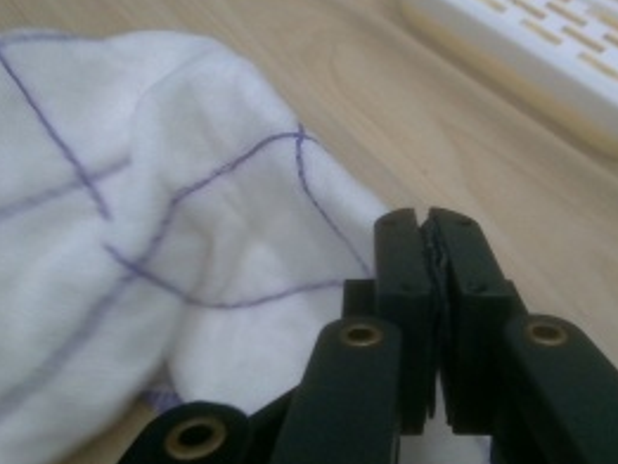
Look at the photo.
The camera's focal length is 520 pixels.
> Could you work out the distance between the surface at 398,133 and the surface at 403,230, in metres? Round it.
0.13
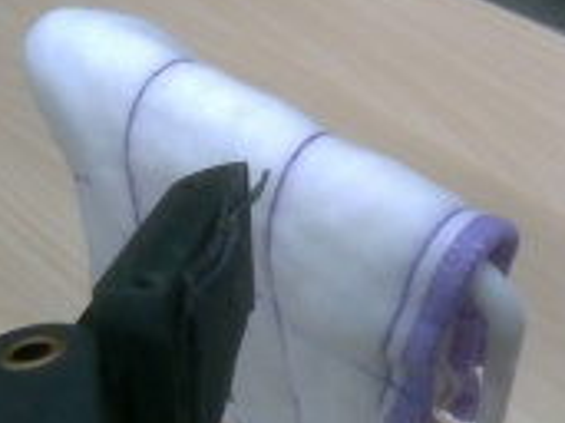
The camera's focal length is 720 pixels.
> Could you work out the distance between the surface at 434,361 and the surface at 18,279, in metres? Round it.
0.30
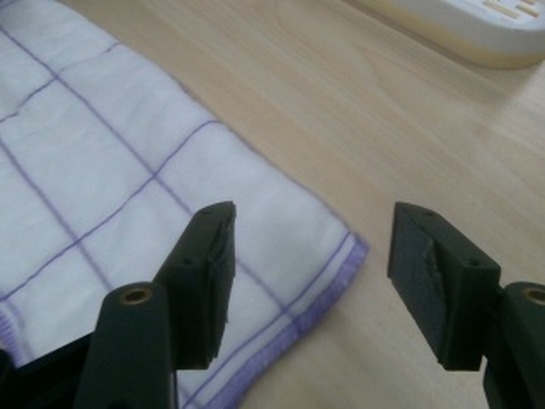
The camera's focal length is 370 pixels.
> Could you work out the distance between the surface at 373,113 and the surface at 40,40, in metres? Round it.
0.22
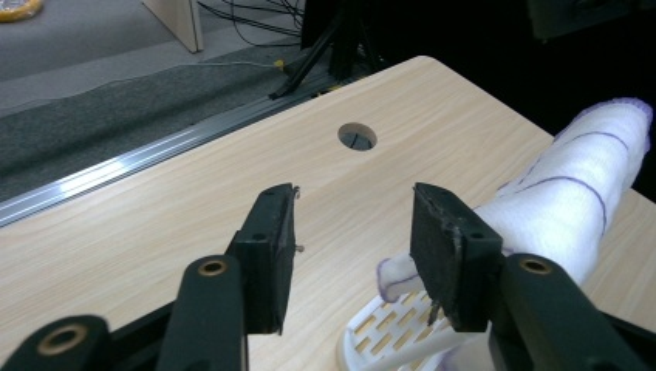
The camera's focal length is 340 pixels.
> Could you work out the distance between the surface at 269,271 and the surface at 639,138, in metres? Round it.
0.18
